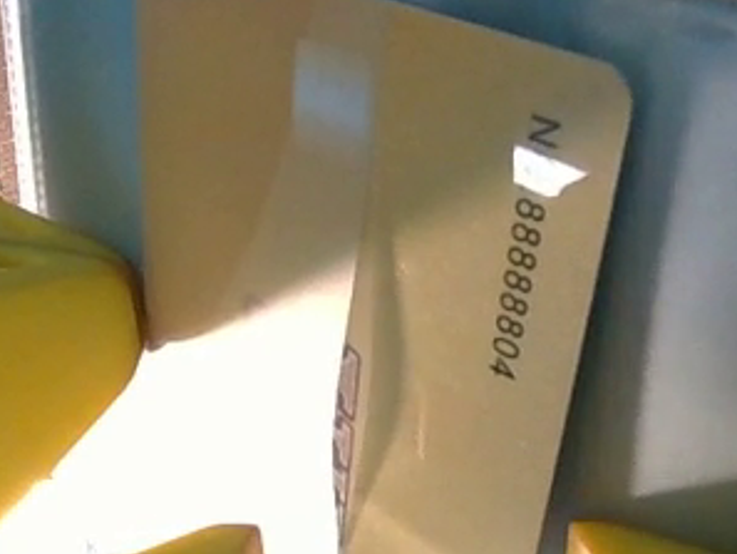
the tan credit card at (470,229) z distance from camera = 8.9 cm
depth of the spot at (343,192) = 9.6 cm
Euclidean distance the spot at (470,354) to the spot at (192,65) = 4.2 cm
